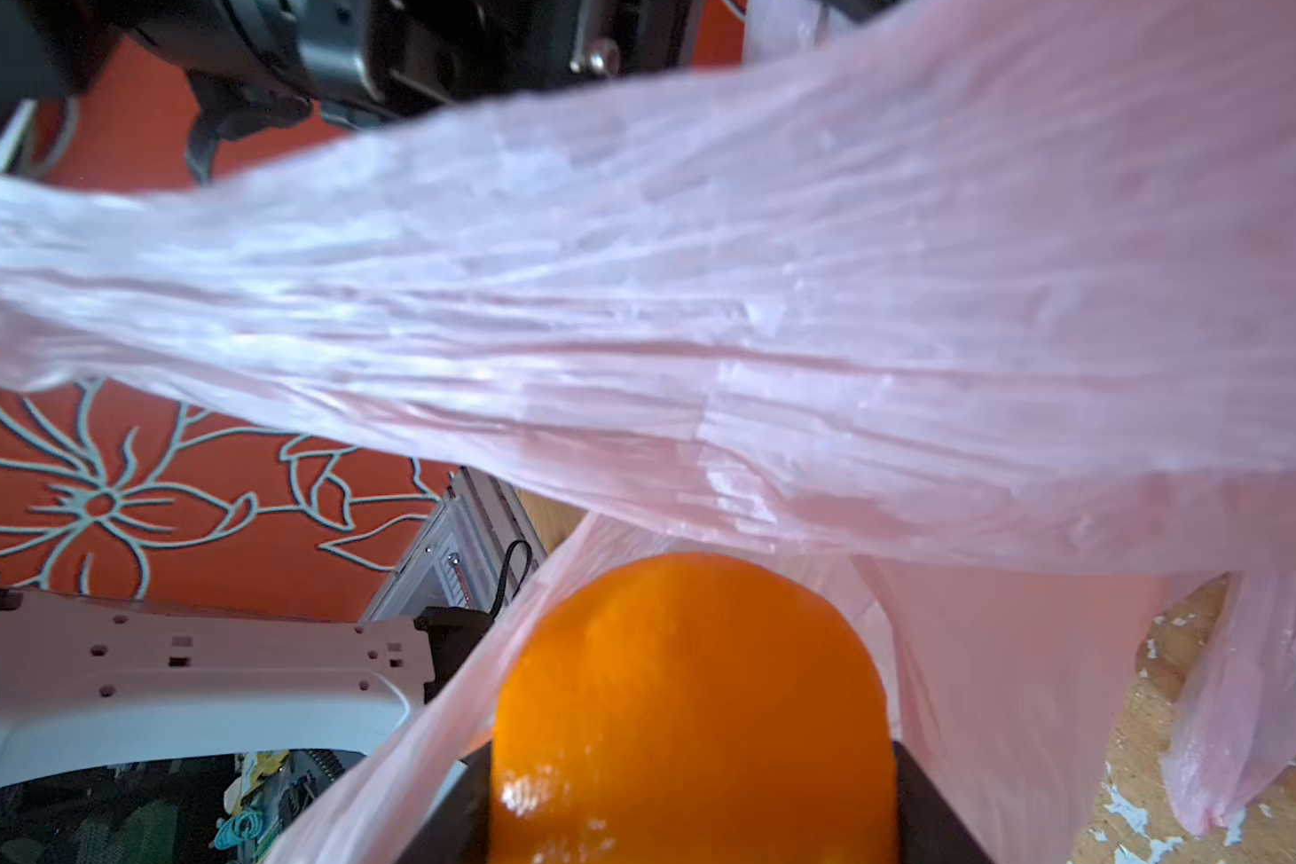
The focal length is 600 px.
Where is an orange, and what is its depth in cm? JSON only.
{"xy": [696, 851], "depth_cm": 6.8}
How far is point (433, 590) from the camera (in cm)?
66.8
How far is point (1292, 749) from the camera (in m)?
0.243
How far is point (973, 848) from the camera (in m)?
0.072
